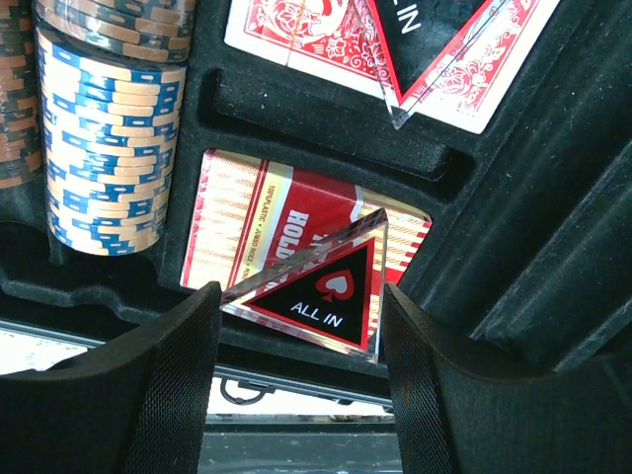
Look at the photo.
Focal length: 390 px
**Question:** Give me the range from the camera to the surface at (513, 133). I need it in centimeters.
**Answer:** ~14.7 centimeters

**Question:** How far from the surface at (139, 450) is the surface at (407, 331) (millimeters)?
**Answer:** ~67 millimeters

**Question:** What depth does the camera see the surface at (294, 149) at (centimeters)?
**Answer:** ~14.1 centimeters

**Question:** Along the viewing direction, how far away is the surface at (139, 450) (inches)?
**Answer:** ~3.1 inches

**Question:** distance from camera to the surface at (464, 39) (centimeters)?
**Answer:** ~11.2 centimeters

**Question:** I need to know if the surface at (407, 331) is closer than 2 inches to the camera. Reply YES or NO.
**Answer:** NO

